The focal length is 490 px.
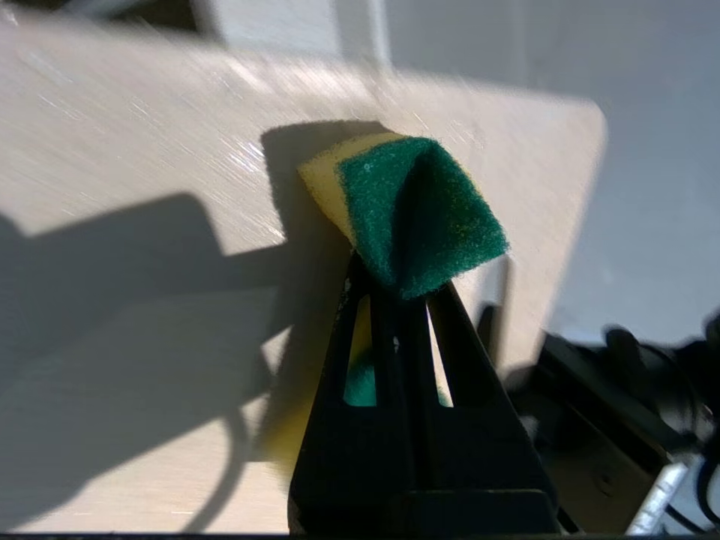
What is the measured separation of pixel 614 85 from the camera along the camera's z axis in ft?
1.370

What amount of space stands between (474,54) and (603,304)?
0.289 m

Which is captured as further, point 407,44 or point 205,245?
point 407,44

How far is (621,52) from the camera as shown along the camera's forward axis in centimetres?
40.4

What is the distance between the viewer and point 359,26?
47.3 centimetres

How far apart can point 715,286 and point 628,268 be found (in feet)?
0.244

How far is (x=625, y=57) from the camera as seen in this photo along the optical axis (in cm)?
40.5

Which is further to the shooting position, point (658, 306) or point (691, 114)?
point (658, 306)

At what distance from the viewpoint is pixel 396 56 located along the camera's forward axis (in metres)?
0.477

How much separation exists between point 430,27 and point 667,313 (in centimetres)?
36.5

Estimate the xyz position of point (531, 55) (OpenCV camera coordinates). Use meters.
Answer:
(0.148, -0.186, 0.430)

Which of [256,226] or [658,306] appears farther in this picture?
[658,306]

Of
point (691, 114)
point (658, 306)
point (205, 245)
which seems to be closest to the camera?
point (205, 245)

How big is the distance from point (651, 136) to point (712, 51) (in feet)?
0.235

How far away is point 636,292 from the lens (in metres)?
0.503

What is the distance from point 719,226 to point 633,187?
0.079 meters

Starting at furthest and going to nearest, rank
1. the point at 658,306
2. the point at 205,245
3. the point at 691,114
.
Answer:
the point at 658,306 → the point at 691,114 → the point at 205,245

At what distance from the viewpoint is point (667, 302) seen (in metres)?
0.495

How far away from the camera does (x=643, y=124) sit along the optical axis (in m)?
0.424

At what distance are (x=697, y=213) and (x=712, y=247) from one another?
0.122 ft

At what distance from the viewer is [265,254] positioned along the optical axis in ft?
0.426

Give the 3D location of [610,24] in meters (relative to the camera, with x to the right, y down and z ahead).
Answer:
(0.200, -0.196, 0.397)

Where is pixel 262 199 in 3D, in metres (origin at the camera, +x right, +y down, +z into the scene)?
(-0.025, -0.018, 0.125)
